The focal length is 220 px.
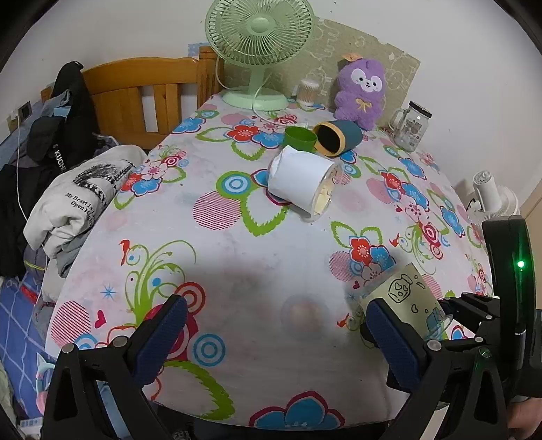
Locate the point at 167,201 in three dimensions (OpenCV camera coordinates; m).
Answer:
(-0.127, -0.025, 0.243)

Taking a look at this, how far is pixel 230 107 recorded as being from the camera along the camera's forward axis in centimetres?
46.4

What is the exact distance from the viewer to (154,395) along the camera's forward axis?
10.9cm

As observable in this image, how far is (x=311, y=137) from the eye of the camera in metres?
0.332

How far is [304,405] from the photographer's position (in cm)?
12.4

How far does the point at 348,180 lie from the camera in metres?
0.333

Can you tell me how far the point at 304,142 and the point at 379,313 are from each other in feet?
0.875

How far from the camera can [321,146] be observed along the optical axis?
0.386 meters

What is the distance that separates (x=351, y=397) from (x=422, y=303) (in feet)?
0.340

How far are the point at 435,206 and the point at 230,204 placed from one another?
0.405 metres

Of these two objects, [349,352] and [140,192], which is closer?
[349,352]

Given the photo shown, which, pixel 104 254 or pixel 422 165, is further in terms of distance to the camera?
pixel 422 165

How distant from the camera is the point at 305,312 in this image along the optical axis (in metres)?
0.183

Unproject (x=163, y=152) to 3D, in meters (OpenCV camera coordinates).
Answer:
(-0.173, -0.111, 0.307)

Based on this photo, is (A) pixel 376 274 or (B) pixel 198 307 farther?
(A) pixel 376 274

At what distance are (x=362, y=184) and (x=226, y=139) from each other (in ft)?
0.808

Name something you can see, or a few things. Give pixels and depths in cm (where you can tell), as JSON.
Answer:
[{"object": "purple plush toy", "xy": [361, 92], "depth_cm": 45.9}, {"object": "pale green desk fan", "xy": [259, 43]}, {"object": "glass jar mug", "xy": [411, 125]}]

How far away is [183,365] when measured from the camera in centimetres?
13.3
